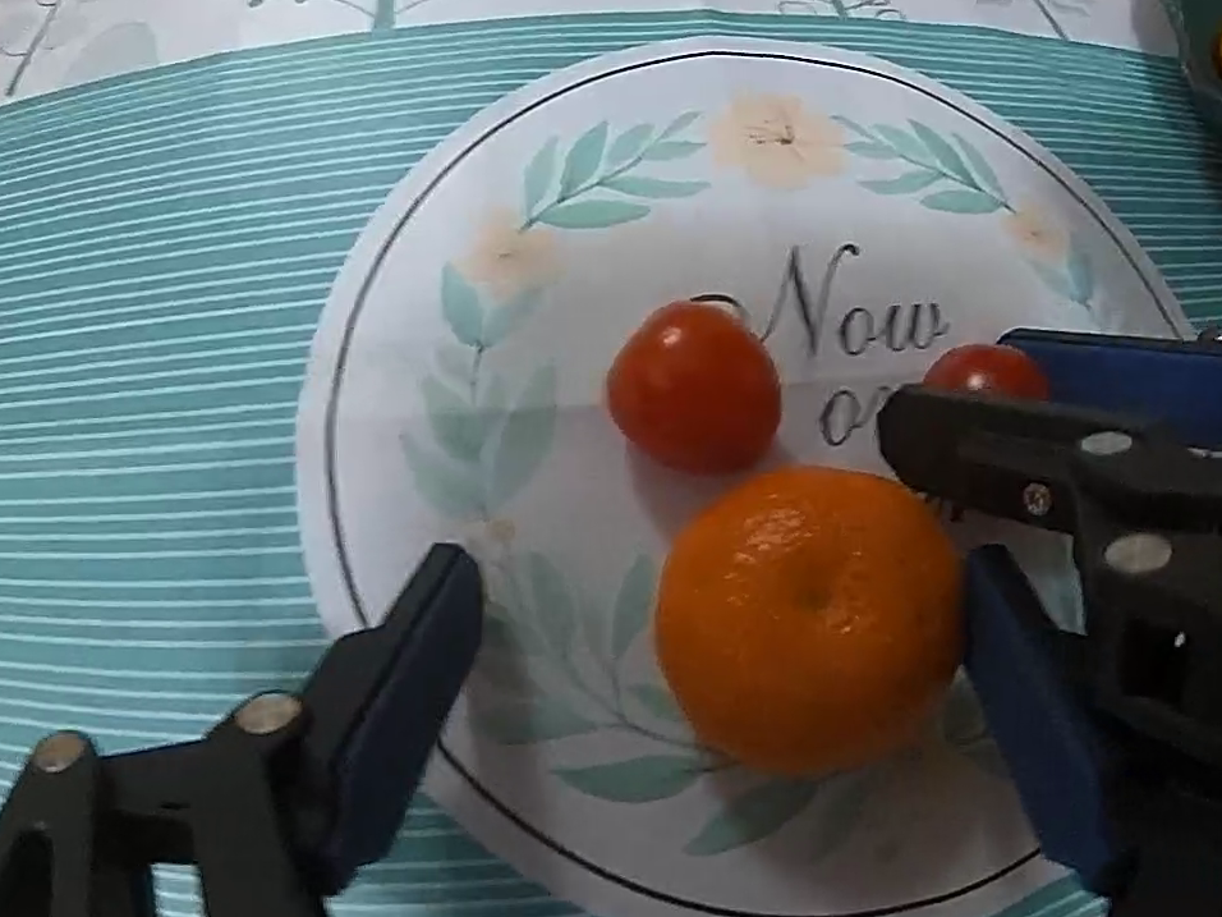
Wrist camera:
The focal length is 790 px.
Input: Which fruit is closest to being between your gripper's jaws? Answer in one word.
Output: Mandarin
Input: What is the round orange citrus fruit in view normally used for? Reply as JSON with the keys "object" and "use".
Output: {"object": "mandarin", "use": "eating"}
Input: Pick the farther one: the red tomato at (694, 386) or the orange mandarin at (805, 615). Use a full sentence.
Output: Seen from the camera, of the red tomato at (694, 386) and the orange mandarin at (805, 615) the further one is the red tomato.
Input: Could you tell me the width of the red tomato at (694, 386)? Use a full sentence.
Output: The true width of the red tomato at (694, 386) is 2.9 centimeters.
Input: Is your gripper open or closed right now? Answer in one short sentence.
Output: My gripper is open.
